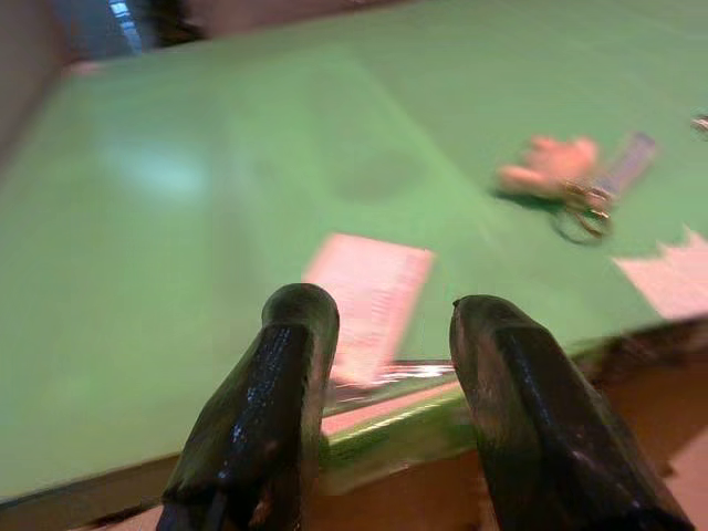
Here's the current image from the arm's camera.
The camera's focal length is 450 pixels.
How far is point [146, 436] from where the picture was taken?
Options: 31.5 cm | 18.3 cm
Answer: 18.3 cm
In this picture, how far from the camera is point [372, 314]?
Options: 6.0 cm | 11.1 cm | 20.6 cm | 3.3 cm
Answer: 20.6 cm
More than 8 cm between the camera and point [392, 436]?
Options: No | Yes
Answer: Yes
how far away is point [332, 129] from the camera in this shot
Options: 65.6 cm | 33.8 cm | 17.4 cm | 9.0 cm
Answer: 33.8 cm
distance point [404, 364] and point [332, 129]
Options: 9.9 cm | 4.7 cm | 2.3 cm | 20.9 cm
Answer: 20.9 cm
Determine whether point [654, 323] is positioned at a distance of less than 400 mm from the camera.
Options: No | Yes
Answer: Yes
